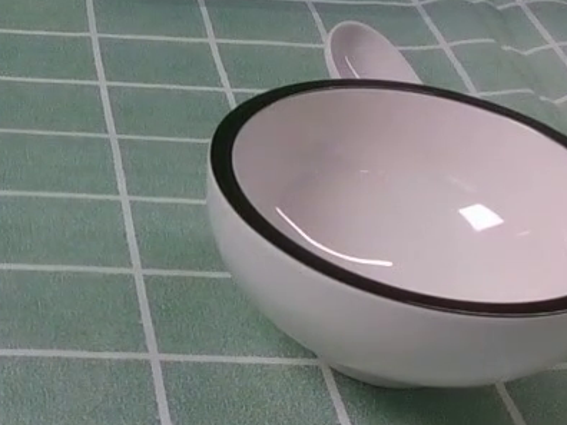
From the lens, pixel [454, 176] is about 15.6 in away.
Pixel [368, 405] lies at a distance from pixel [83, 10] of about 9.4 in.
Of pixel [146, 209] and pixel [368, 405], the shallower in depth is pixel [368, 405].
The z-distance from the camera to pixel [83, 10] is 20.7 in.
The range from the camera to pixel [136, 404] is 13.4 in.
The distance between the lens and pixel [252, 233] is 12.7 in.
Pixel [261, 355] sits 14.5 in from the camera.
